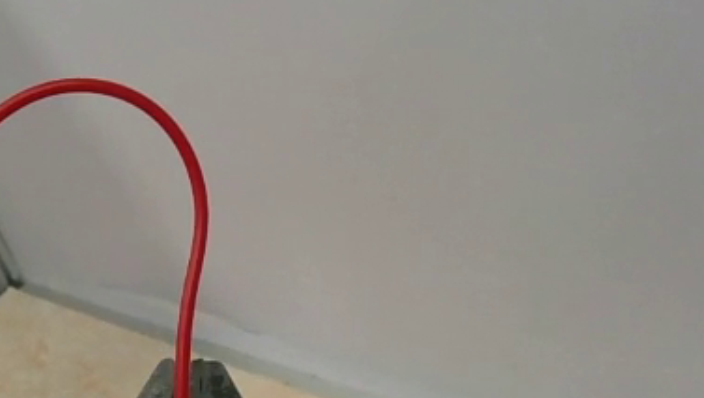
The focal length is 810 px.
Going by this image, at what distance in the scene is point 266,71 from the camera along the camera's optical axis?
57.2 cm

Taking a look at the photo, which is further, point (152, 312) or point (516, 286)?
point (152, 312)

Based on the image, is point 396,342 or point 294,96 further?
point 396,342

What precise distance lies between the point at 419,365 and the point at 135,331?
312 millimetres

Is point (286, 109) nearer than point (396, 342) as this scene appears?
Yes

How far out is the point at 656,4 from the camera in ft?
1.382

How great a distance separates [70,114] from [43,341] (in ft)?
0.834

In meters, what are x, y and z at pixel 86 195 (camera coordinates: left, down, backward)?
(0.263, -0.005, -0.774)

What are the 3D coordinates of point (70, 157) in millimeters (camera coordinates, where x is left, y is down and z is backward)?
(272, -41, -754)

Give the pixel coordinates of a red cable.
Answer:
[77, 85]

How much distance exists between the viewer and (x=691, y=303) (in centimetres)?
50.2

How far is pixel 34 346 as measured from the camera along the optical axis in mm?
804

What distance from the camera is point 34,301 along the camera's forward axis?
2.867ft

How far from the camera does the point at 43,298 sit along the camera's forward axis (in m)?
0.879

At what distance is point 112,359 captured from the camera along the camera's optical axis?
2.521 ft

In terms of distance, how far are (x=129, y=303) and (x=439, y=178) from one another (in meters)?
0.424

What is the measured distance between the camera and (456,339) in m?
0.618

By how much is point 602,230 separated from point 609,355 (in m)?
0.098
